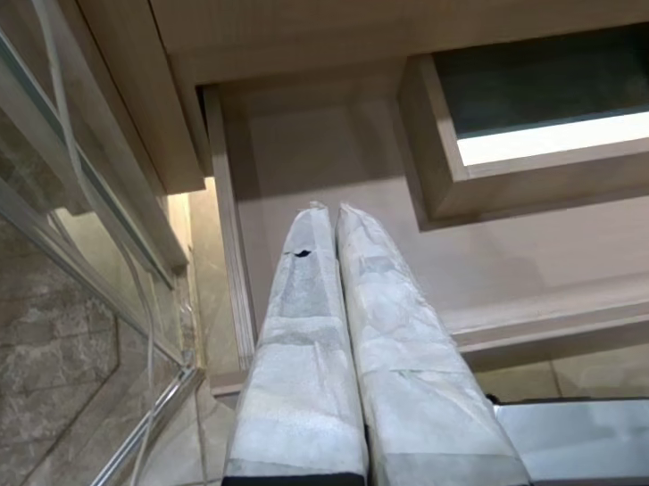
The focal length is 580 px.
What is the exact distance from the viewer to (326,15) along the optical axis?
0.53m

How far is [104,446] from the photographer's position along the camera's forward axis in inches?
31.26

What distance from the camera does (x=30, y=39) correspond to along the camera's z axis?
394mm

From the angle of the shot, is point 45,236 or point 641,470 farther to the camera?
point 641,470

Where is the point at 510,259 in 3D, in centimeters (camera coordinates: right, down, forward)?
(22.8, 2.2, 72.7)

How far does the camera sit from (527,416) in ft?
2.20

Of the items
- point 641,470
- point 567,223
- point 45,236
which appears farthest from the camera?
point 567,223

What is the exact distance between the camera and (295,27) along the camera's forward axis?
21.04 inches

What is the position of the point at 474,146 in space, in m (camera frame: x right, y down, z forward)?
(0.201, -0.131, 0.795)

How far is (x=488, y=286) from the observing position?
0.71m

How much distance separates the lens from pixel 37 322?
33.46 inches

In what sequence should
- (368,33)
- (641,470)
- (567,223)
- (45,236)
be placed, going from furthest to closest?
1. (567,223)
2. (641,470)
3. (368,33)
4. (45,236)

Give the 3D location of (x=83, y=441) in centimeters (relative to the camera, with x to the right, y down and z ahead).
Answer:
(-35.3, 29.1, 79.3)

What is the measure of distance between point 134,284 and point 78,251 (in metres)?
0.18

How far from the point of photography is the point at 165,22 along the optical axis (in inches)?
19.15

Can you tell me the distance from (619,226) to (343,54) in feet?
1.42

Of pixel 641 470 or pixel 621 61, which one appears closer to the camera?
pixel 641 470

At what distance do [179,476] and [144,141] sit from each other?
0.49 m

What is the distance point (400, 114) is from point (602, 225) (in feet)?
0.97

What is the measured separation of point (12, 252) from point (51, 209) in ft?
1.86

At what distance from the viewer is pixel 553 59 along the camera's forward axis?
2.764 feet

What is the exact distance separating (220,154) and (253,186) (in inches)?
4.57

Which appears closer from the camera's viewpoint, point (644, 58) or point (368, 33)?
point (368, 33)
